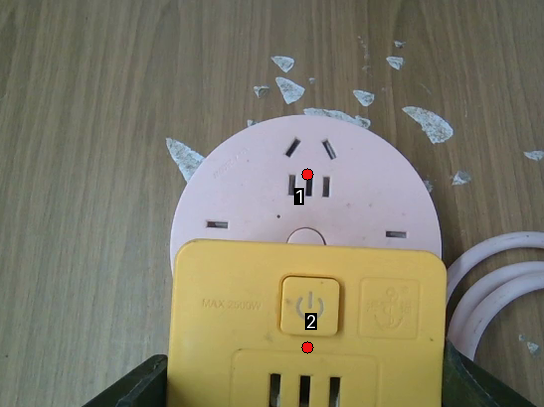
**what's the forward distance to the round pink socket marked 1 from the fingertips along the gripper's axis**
Approx. 0.073 meters.

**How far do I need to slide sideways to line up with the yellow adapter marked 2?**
Probably 0.001 meters to the right.

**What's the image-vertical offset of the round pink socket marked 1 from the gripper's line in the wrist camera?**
Around 0.029 meters up, I think.

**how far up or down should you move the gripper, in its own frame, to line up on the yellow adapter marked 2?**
0.015 meters up in the tool frame.

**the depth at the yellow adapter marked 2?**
Looks like 0.082 meters.

